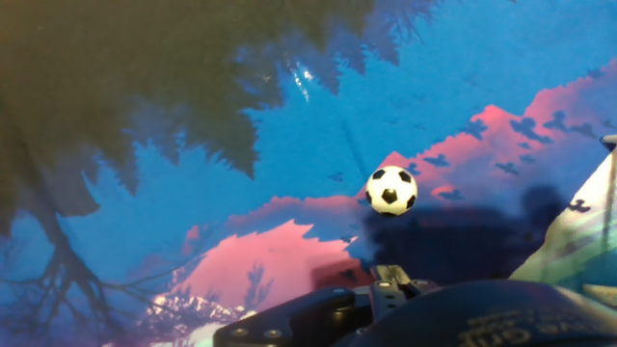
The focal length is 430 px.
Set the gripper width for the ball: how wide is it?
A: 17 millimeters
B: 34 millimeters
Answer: B
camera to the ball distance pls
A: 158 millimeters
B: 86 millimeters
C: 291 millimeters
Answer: C
